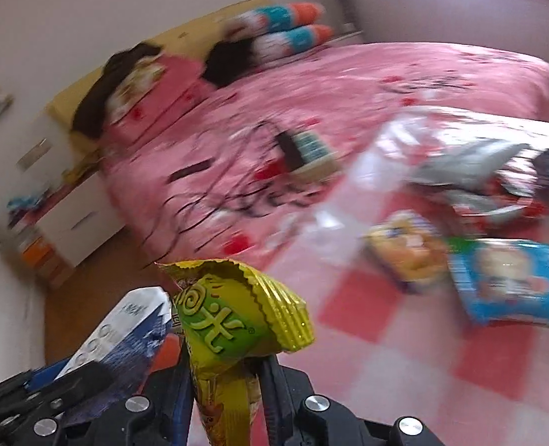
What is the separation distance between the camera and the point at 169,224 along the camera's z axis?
651mm

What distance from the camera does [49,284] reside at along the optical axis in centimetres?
168.3

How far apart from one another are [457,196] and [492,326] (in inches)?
4.25

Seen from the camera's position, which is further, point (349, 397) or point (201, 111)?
point (201, 111)

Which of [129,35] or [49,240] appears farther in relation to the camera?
[129,35]

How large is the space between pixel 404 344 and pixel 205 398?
0.148 meters

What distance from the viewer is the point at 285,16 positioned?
1747 mm

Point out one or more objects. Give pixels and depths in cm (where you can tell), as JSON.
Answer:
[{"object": "yellow packet", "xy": [404, 247], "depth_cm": 22.6}, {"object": "checked table", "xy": [454, 387], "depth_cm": 14.3}, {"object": "carton", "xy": [124, 342]}, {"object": "blue packet", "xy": [514, 282]}, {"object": "yellow-green snack wrapper", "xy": [229, 332], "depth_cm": 8.0}]

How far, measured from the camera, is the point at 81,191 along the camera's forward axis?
1.512 meters

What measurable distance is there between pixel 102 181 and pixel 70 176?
0.760 feet

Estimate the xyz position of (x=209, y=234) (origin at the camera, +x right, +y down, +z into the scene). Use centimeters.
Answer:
(-11.4, 2.0, 53.2)

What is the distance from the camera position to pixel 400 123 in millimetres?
419

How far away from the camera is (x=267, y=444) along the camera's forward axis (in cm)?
15.2

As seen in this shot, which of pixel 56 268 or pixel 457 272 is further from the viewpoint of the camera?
pixel 56 268

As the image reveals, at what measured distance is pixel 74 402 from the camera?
11.4 cm

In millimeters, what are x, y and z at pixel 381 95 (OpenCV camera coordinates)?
(315, -374, 803)

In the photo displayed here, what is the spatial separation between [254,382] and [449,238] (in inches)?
7.89

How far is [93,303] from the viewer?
1.343 m
